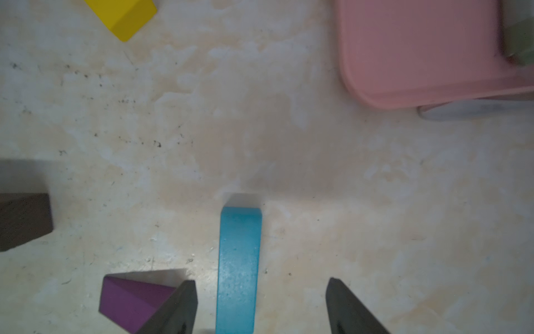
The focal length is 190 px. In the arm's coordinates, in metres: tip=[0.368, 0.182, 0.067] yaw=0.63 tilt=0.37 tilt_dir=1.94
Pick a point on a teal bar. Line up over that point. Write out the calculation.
Teal bar: pixel (238, 269)
Spot straight below the gripper: (258, 245)
Error right in the picture ≈ -0.015 m
Error up in the picture ≈ -0.015 m
Picture right, in the arm's axes = (cos(yaw), sin(yaw)) = (cos(0.63), sin(0.63)) = (0.808, 0.589)
Picture up, in the arm's axes = (-sin(yaw), cos(yaw)) = (-0.589, 0.808)
Move = error right × picture right + error up × picture up = -0.015 × (0.808, 0.589) + (-0.015) × (-0.589, 0.808) = (-0.003, -0.021) m
Goal = tip + move = (0.368, 0.182) + (-0.003, -0.021) = (0.365, 0.161) m
Length of the move = √((-0.003)² + (-0.021)²) = 0.021 m
Lined up to begin with (within 0.02 m)? 0.021 ≥ 0.02, so no
